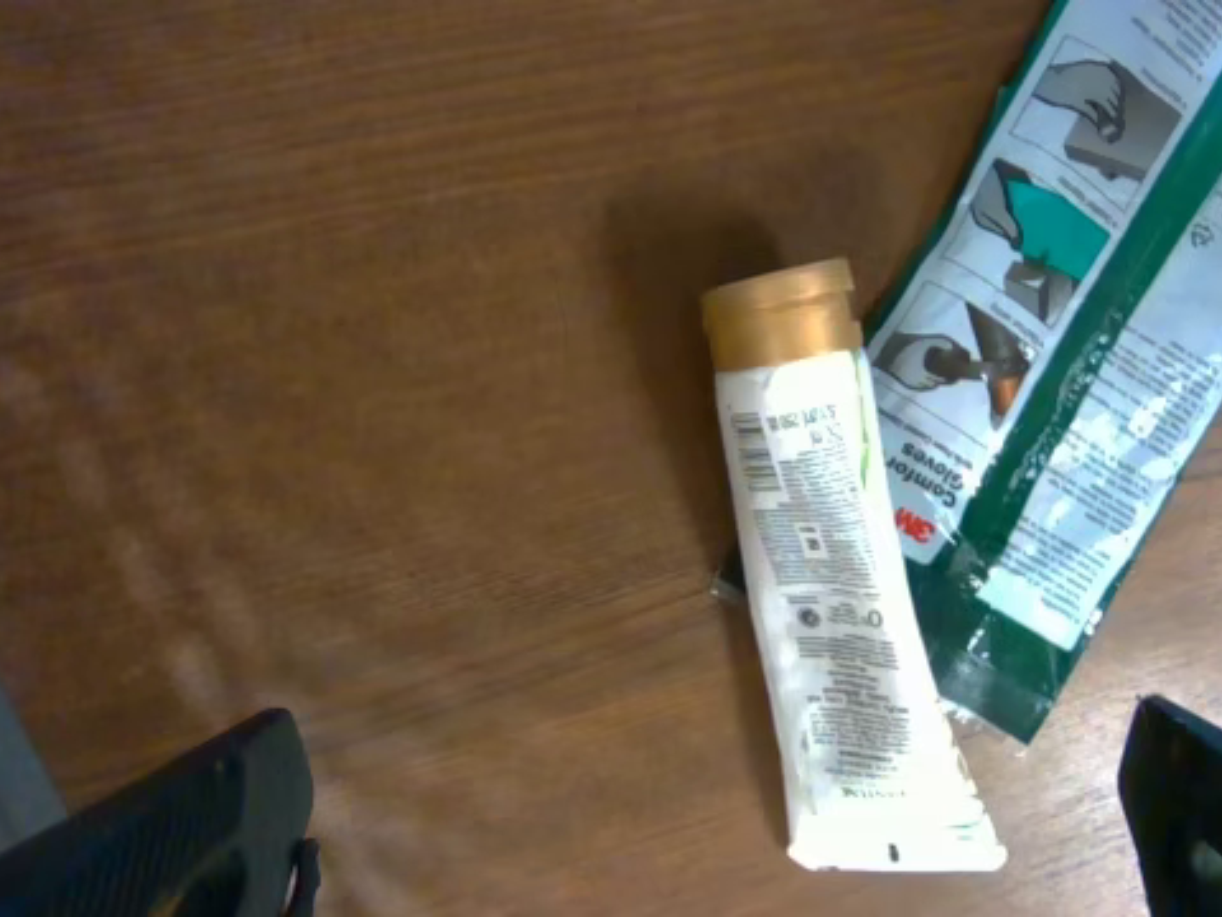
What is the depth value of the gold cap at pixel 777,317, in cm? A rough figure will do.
Approximately 24 cm.
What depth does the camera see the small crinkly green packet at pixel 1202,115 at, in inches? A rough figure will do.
Approximately 11 in.
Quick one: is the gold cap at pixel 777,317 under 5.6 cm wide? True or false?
True.
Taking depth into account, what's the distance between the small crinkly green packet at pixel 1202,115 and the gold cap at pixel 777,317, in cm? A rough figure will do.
Approximately 18 cm.
